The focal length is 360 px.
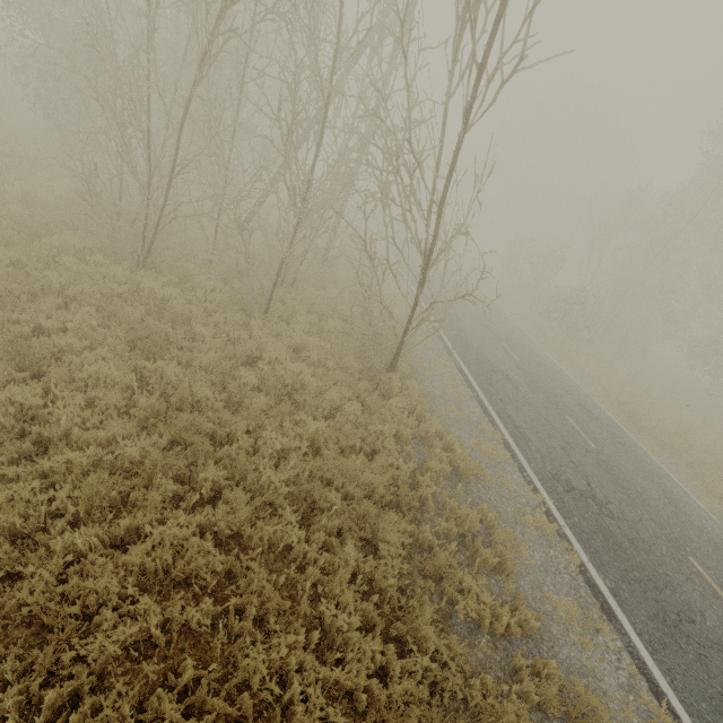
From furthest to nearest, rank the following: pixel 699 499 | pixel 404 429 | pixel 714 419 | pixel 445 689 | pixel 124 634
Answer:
pixel 714 419, pixel 699 499, pixel 404 429, pixel 445 689, pixel 124 634

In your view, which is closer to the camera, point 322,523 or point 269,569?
point 269,569

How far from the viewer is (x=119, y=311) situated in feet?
24.4

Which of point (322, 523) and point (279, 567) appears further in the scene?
point (322, 523)

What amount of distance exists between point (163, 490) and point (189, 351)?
13.2ft

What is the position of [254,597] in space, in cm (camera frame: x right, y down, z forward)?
(-130, 287, 441)

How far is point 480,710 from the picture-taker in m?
4.50

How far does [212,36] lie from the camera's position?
22.5ft

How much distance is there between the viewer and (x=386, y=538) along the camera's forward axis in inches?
228

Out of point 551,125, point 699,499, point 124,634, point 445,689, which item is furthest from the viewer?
point 551,125

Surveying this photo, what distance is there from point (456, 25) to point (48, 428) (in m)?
8.76

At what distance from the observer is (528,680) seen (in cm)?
501

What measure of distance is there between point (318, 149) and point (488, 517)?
853 centimetres

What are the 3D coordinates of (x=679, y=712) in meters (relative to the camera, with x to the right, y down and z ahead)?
(4.87, 5.37, 5.53)

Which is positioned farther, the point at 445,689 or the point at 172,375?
the point at 172,375

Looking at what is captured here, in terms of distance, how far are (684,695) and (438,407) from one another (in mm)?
6771

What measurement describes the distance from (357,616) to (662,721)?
5.06m

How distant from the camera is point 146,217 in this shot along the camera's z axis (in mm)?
9461

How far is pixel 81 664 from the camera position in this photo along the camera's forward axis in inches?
138

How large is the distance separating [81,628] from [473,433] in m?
8.70

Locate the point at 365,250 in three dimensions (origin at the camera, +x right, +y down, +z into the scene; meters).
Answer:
(0.08, -2.15, 6.97)

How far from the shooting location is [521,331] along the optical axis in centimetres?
2025

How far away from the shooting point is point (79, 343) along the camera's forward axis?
661 cm
